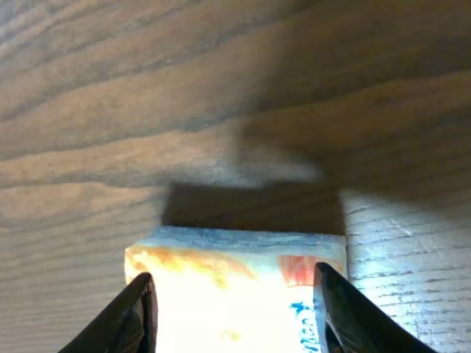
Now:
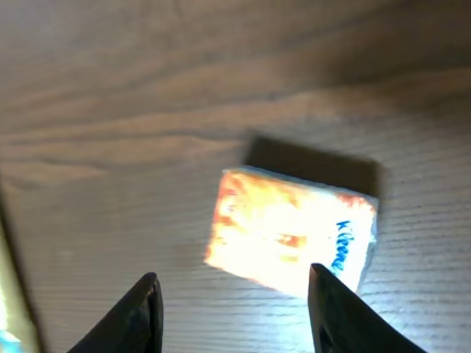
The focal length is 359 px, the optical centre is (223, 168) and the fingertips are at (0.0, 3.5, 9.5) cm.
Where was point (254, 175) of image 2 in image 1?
[162, 251]
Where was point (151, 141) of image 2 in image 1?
[46, 190]
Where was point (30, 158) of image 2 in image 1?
out of view
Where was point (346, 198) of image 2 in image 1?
[294, 263]
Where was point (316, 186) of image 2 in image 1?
[250, 251]
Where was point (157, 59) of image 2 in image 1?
[33, 75]
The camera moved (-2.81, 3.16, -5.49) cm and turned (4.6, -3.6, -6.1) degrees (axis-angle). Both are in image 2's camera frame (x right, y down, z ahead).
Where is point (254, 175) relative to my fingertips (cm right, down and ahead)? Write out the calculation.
In image 1: (162, 251)
Lens distortion: small
With the camera's turn undone = (162, 251) rotated by (-4.6, 3.6, 6.1) degrees = (174, 275)
Shift in y = 275 - 175 = 100 px
Pixels from centre = 275 - 168 = 107 px
Depth = (focal length · move down - pixels from centre · move ahead) / shift = (359 · 3.16 - 107 · (-5.49)) / 100 = (1134.44 - (-587.43)) / 100 = 1721.87 / 100 = 17.2 cm
Right of the camera = (x - centre x) · depth / focal length = (254 - 223) · 17.2 / 359 = 1.5 cm
Down from the camera = (y - centre y) · depth / focal length = (175 - 168) · 17.2 / 359 = 0.3 cm
Offset = (right, down, depth) - fingertips = (1.5, 0.3, 17.2) - (0.0, 3.5, 9.5) = (1.5, -3.2, 7.7) cm
Between the fingers? no
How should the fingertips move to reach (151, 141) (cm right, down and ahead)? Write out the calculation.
In image 1: (46, 190)
Lens distortion: small
With the camera's turn undone = (46, 190) rotated by (-4.6, 3.6, 6.1) degrees = (69, 201)
Shift in x = 69 - 151 = -82 px
Pixels from centre = 69 - 223 = -154 px
Depth = (focal length · move right - pixels from centre · move ahead) / shift = (359 · (-2.81) - (-154) · (-5.49)) / (-82) = (-1008.79 - 845.46) / (-82) = -1854.25 / (-82) = 22.6 cm
Right of the camera = (x - centre x) · depth / focal length = (151 - 223) · 22.6 / 359 = -4.5 cm
Down from the camera = (y - centre y) · depth / focal length = (141 - 168) · 22.6 / 359 = -1.7 cm
Offset = (right, down, depth) - fingertips = (-4.5, -1.7, 22.6) - (0.0, 3.5, 9.5) = (-4.5, -5.2, 13.1) cm
Between the fingers? no
